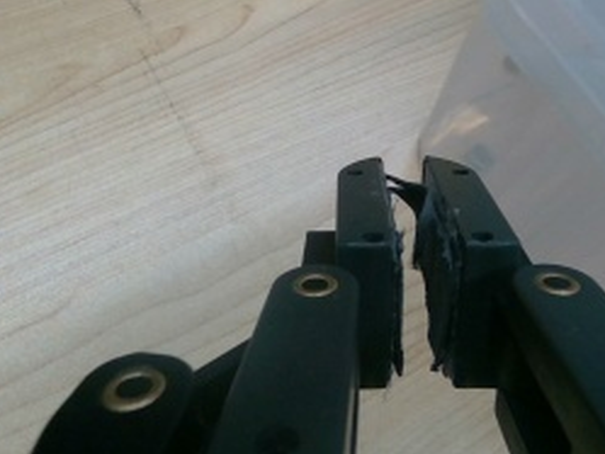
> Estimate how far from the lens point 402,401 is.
Roughly 188 mm from the viewpoint.
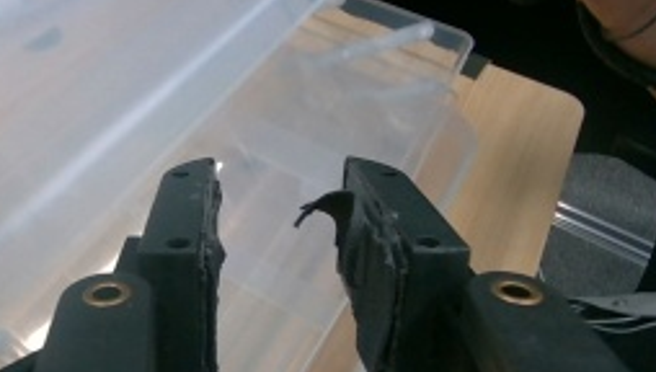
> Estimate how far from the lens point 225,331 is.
Roughly 358 mm from the viewpoint.
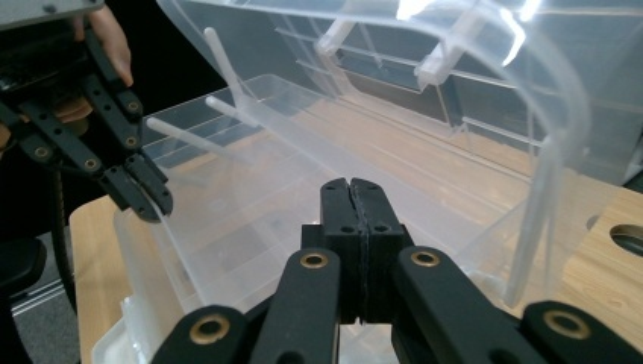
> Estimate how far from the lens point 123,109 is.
Roughly 204 mm from the viewpoint.
